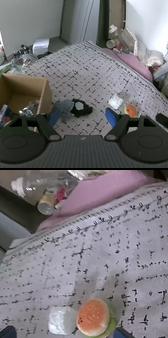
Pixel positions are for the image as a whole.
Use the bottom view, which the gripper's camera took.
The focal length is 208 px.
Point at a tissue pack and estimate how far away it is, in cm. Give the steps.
Location: (61, 320)
Opposite edges: (61, 334), (63, 306)
Size in the image = √((63 − 61)² + (334 − 306)²) = 28 px
Real size ≈ 4.2 cm
Distance from the camera = focal length × real size ÷ size in the image = 208 × 4.2 ÷ 28 = 31.2 cm
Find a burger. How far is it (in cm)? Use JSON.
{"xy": [93, 317], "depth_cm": 26.2}
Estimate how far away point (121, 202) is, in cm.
38.4
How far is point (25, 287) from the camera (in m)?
0.47
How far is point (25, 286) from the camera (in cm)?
46.7
